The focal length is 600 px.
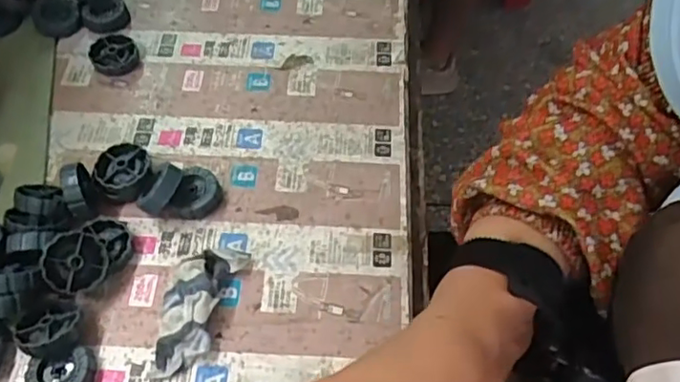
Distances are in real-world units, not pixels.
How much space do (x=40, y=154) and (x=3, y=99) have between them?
6.5cm

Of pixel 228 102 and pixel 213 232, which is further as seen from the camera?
pixel 228 102

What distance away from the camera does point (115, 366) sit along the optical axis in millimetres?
382

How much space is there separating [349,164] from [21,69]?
0.937ft

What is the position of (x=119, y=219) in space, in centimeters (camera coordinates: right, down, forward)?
(-16.1, 2.1, 44.1)

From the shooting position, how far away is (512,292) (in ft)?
0.959

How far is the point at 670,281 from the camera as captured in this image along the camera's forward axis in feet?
0.839

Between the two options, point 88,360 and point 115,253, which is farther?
point 115,253

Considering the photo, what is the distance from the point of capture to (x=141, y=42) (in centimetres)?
51.7

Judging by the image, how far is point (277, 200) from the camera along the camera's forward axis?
0.446m

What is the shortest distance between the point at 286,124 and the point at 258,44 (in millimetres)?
85

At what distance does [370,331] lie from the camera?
39.7cm

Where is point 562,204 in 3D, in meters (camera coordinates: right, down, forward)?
(0.113, 0.007, 0.307)

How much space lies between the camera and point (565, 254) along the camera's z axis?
12.54 inches

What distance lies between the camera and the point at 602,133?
34.4 centimetres

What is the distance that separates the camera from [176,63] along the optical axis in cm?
51.2

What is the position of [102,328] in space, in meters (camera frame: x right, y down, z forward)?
(-0.154, 0.090, 0.393)

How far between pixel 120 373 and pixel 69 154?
18.1 centimetres

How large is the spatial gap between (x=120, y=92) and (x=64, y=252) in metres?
0.165

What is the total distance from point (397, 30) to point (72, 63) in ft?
0.918

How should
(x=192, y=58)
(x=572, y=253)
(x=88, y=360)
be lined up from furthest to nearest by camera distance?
1. (x=192, y=58)
2. (x=88, y=360)
3. (x=572, y=253)

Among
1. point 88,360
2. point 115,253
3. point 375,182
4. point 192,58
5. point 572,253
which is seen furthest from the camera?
point 192,58
